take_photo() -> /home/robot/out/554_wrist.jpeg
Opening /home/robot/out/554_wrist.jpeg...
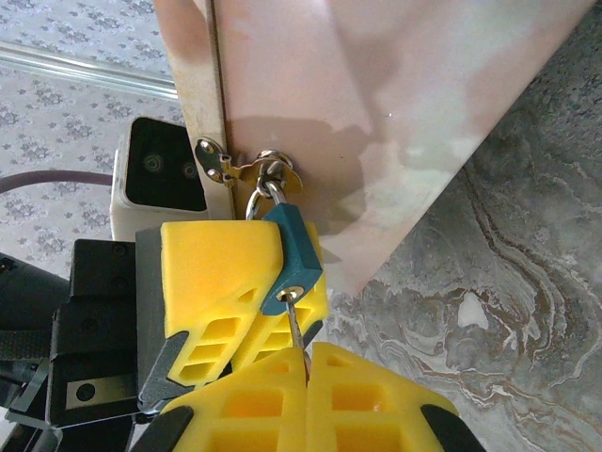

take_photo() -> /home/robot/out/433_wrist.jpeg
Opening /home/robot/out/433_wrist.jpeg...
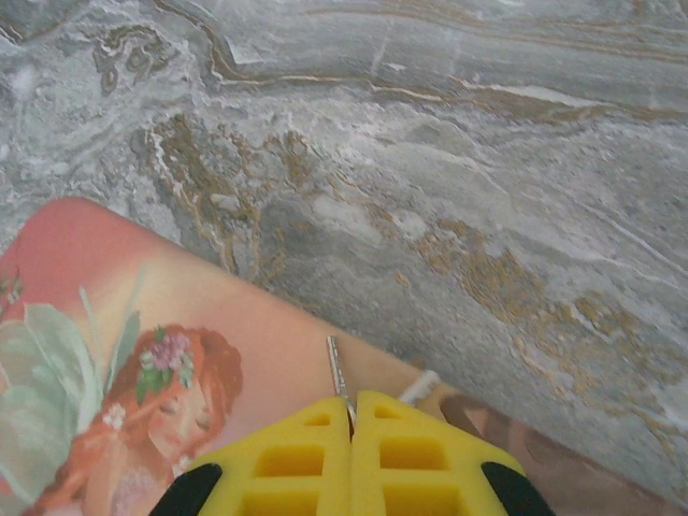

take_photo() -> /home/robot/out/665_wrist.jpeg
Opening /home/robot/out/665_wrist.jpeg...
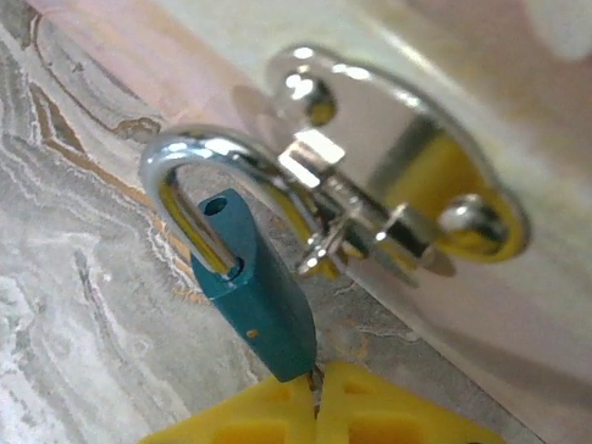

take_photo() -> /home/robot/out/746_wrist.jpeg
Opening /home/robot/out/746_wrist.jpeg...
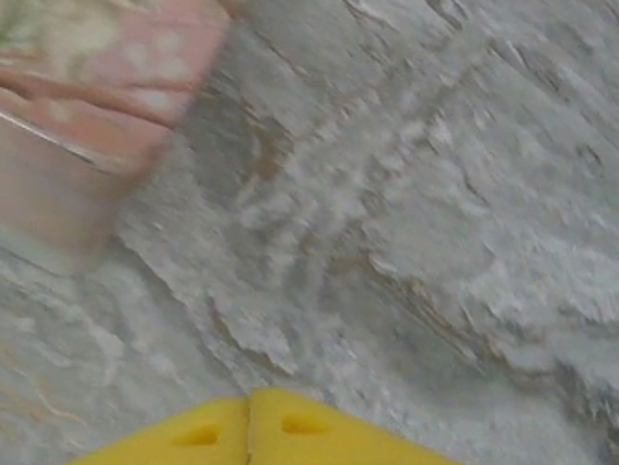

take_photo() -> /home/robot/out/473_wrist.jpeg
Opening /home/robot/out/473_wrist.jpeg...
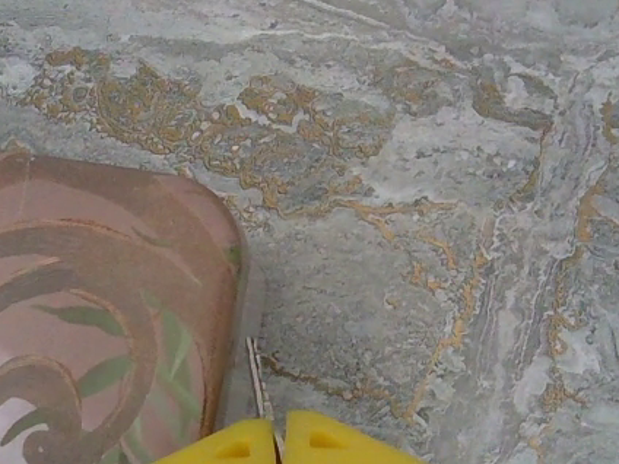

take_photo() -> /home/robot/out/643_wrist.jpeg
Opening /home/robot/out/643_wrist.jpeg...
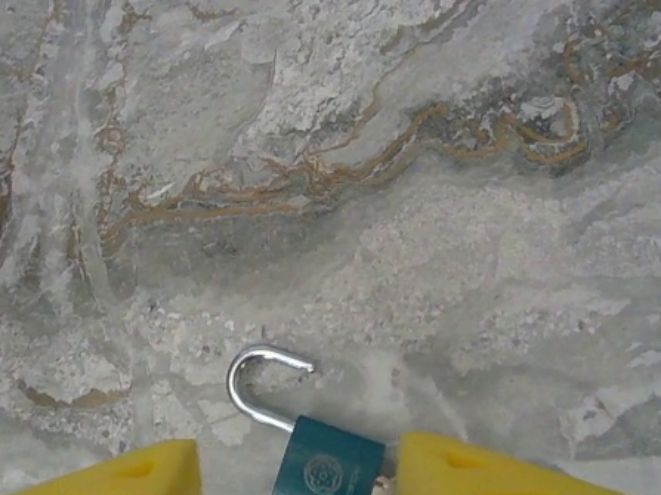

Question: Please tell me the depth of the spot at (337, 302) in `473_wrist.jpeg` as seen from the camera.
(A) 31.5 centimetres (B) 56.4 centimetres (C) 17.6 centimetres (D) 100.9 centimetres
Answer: (C) 17.6 centimetres

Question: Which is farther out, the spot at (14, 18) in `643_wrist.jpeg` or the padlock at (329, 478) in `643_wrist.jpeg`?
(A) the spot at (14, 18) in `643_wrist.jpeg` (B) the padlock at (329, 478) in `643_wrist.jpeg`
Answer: (A) the spot at (14, 18) in `643_wrist.jpeg`

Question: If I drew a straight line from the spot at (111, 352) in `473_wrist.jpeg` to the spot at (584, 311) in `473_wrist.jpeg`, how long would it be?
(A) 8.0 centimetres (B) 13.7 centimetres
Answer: (B) 13.7 centimetres

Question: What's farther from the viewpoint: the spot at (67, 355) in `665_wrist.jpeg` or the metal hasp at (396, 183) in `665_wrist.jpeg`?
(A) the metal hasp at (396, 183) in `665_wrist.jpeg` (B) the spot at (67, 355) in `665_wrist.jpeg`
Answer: (B) the spot at (67, 355) in `665_wrist.jpeg`

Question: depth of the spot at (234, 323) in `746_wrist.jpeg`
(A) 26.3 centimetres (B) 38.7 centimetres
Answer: (A) 26.3 centimetres

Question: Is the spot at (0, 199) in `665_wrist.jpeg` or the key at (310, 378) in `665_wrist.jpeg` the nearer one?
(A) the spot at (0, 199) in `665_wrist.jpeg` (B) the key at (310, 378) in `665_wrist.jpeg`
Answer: (B) the key at (310, 378) in `665_wrist.jpeg`

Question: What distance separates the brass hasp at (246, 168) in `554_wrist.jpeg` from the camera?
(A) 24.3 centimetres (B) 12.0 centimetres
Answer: (B) 12.0 centimetres

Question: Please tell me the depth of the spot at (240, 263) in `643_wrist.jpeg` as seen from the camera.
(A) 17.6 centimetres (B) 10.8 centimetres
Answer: (A) 17.6 centimetres

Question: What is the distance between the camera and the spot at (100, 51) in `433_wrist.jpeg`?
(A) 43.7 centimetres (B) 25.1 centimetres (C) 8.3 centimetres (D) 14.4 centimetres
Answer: (B) 25.1 centimetres

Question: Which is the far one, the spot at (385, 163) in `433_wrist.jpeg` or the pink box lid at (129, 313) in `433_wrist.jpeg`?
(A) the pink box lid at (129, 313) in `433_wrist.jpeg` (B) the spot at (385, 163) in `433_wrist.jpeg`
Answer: (B) the spot at (385, 163) in `433_wrist.jpeg`

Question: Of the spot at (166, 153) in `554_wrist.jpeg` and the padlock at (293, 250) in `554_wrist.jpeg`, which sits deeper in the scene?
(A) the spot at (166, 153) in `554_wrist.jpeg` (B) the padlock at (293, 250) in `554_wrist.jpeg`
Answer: (A) the spot at (166, 153) in `554_wrist.jpeg`

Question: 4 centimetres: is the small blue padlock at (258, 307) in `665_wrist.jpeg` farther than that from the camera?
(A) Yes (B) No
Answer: (A) Yes

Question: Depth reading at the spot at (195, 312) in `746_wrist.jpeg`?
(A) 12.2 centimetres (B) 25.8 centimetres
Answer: (B) 25.8 centimetres

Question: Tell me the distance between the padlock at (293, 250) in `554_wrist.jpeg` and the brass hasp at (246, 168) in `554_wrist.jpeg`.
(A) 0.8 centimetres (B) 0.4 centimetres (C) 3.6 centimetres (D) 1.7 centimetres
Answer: (C) 3.6 centimetres

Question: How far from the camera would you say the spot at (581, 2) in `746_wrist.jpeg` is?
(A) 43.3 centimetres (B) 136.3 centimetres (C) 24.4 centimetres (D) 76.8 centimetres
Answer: (A) 43.3 centimetres

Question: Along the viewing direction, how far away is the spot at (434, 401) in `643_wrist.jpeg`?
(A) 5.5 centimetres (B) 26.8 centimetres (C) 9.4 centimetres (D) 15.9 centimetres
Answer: (D) 15.9 centimetres

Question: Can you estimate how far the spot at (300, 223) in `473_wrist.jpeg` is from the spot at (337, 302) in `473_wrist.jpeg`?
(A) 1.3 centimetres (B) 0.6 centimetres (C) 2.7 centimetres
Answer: (C) 2.7 centimetres

